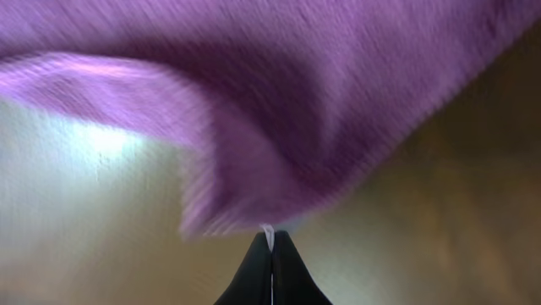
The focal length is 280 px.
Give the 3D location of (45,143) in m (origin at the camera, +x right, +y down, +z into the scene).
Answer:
(-0.090, -0.003, 0.110)

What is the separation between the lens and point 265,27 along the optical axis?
90mm

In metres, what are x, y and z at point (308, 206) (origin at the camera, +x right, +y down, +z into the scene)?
(0.018, 0.024, 0.119)

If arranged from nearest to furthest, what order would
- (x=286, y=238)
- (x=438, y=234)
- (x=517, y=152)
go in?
(x=286, y=238), (x=517, y=152), (x=438, y=234)

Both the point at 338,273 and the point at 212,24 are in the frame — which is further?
the point at 338,273

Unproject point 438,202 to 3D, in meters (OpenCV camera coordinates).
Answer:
(0.074, 0.022, 0.119)

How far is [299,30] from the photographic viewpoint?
3.56 inches

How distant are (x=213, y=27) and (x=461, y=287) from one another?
0.177 m

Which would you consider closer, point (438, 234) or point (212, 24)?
point (212, 24)

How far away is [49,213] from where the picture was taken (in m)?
0.129

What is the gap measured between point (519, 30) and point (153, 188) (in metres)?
0.143

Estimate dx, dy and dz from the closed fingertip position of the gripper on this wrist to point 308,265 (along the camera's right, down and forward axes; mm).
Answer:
(21, 24, 47)

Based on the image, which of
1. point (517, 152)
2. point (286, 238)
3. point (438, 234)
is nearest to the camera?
point (286, 238)

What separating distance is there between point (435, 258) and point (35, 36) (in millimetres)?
193

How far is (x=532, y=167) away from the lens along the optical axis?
109mm

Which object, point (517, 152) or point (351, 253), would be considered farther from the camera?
point (351, 253)

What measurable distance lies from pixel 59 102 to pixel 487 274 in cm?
21.1

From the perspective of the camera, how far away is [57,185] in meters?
0.121

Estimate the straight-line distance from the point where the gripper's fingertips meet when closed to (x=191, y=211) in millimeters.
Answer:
47

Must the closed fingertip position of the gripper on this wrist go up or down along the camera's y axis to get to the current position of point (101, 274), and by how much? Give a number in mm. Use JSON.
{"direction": "down", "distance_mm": 33}

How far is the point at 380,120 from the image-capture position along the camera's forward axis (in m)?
0.101

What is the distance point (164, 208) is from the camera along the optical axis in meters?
0.125

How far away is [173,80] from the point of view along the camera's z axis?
97mm

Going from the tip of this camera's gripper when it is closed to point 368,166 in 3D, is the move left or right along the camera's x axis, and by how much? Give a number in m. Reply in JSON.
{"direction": "right", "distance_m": 0.040}

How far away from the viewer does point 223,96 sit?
3.96 inches

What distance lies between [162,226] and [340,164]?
8.7cm
